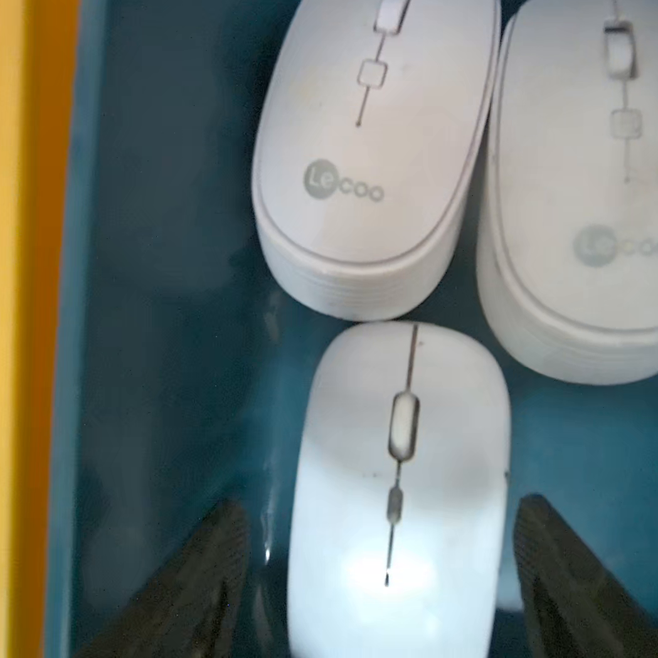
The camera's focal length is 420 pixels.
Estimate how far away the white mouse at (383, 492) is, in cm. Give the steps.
Real size ≈ 5.5 cm
Edge pixels: (296, 484), (505, 504)
Size in pixels = √((505 − 296)² + (504 − 484)²) = 210 px
Distance from the camera = focal length × real size ÷ size in pixels = 420 × 5.5 ÷ 210 = 11.0 cm
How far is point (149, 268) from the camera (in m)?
0.090
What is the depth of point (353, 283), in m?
0.104
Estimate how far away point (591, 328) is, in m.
0.098
